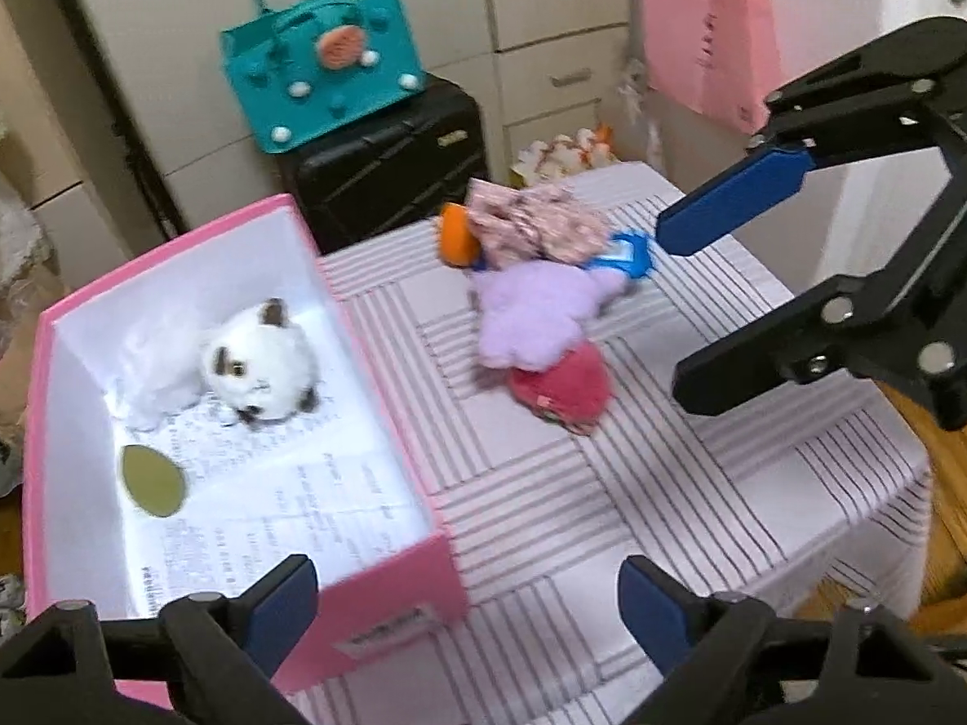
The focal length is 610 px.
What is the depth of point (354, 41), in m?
0.779
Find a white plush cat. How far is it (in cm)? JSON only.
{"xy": [259, 364], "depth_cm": 36.3}
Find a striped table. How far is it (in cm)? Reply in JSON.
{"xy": [618, 539], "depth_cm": 33.6}
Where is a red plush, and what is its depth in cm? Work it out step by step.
Position in the image: (560, 389)
Edges: (552, 365), (580, 431)
Size in the image = sqrt((580 - 552)^2 + (431 - 365)^2) = 72 px
True size: about 4.5 cm
Depth = focal length * true size / size in the image = 610 * 4.5 / 72 = 38.1 cm
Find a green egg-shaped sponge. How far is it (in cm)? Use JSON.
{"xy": [153, 479], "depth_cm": 36.7}
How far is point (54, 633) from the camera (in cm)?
7.8
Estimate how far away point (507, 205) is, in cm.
40.6
